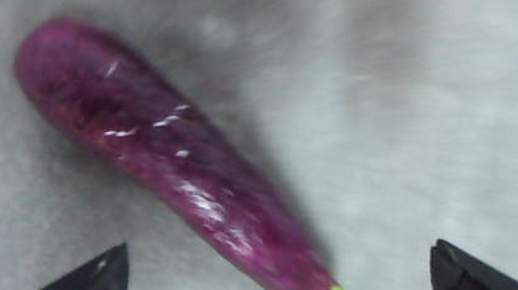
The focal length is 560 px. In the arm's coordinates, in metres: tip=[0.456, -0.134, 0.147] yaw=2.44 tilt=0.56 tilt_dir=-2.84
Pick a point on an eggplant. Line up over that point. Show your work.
Eggplant: pixel (94, 88)
Spot straight below the gripper: (207, 240)
Offset right in the picture: about -0.043 m
Offset up in the picture: about 0.057 m
Picture right, in the arm's axes = (cos(yaw), sin(yaw)) = (cos(2.44), sin(2.44)) = (-0.764, 0.645)
Picture up, in the arm's axes = (-sin(yaw), cos(yaw)) = (-0.645, -0.764)
Move = offset right * picture right + offset up * picture up = -0.043 * (-0.764, 0.645) + 0.057 * (-0.645, -0.764) = (-0.004, -0.071) m
New position = tip + move = (0.456, -0.134) + (-0.004, -0.071) = (0.452, -0.205) m
Distance to move = sqrt((-0.004)^2 + (-0.071)^2) = 0.071 m
Lined up before the move (within 0.02 m)? 0.071 >= 0.02, so no
